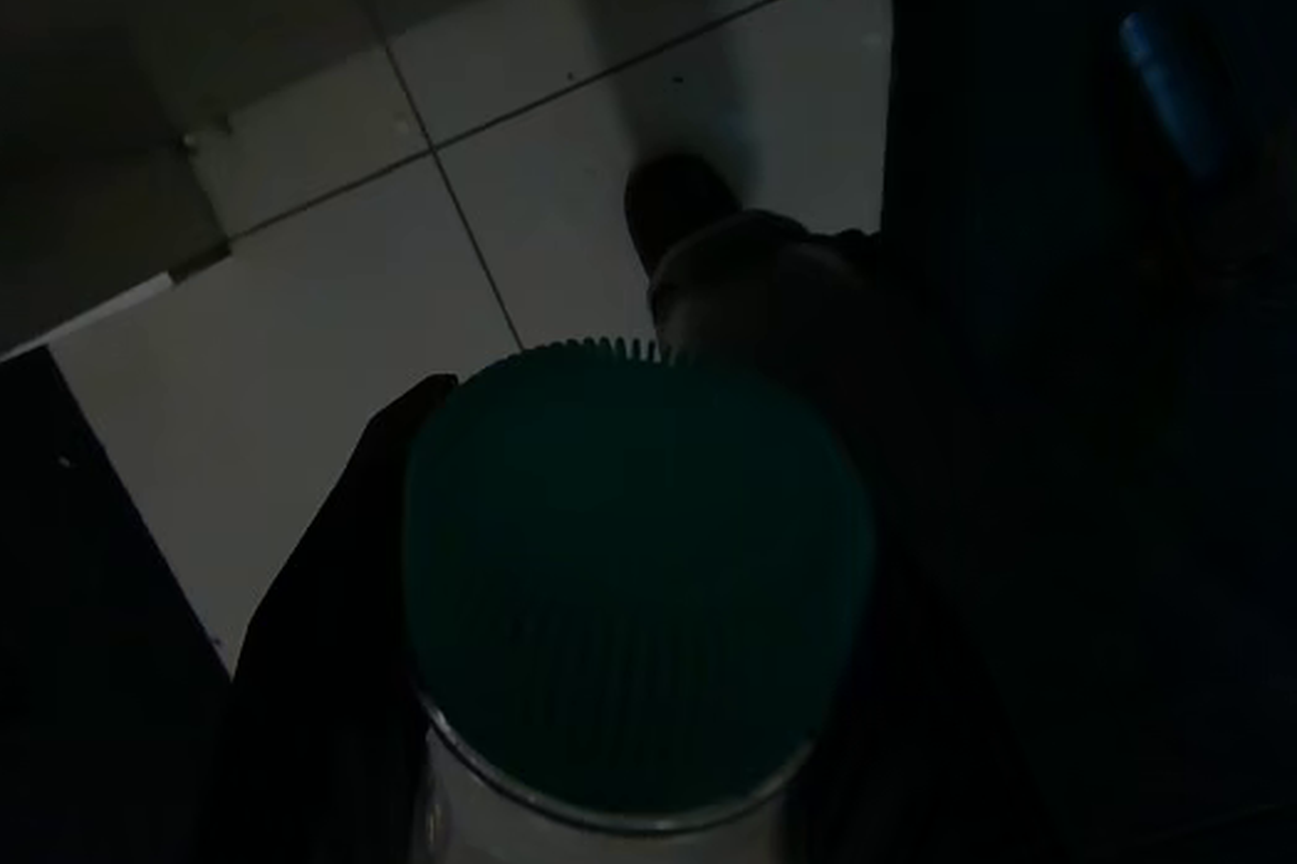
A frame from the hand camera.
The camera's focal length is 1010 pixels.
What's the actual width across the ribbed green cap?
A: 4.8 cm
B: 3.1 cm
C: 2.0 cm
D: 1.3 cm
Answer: B: 3.1 cm
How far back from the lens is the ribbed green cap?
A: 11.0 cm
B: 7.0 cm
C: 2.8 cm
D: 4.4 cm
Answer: B: 7.0 cm
